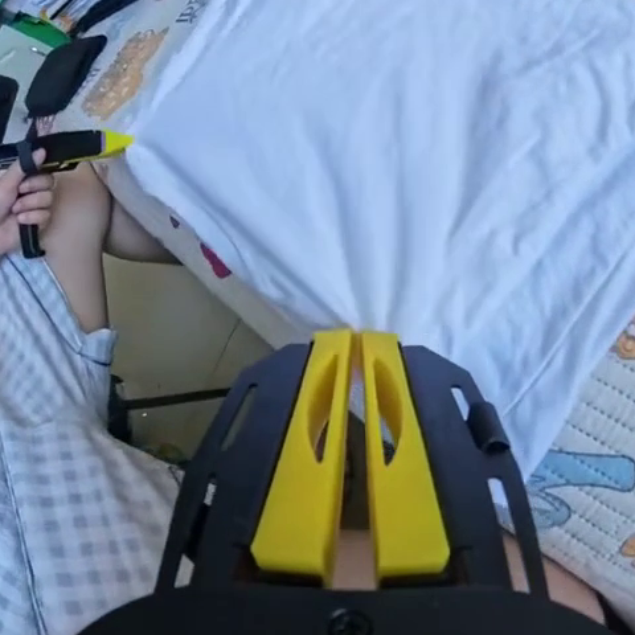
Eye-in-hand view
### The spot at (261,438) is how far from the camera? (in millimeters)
The estimated depth of the spot at (261,438) from the camera is 80 millimeters.

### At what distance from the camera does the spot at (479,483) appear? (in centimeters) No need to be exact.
In this image, the depth of the spot at (479,483) is roughly 7 centimeters.

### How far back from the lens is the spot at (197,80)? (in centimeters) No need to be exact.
From the lens, the spot at (197,80) is about 34 centimeters away.

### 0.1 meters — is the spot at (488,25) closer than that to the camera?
No.

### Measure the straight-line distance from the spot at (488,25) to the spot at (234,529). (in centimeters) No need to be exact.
The 3D distance between the spot at (488,25) and the spot at (234,529) comes to 31 centimeters.

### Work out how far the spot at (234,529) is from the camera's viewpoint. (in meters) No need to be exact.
The distance from the camera to the spot at (234,529) is 0.06 meters.

